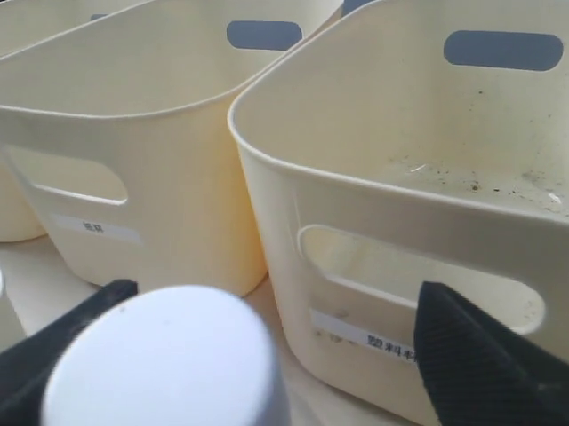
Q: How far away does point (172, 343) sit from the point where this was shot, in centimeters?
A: 7.9 cm
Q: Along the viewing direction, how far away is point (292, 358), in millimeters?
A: 242 mm
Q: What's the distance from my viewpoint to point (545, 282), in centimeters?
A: 12.7 cm
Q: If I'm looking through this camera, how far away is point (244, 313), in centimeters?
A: 8.6 cm
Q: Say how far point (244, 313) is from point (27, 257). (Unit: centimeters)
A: 30.4 cm
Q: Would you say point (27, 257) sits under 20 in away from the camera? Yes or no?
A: yes
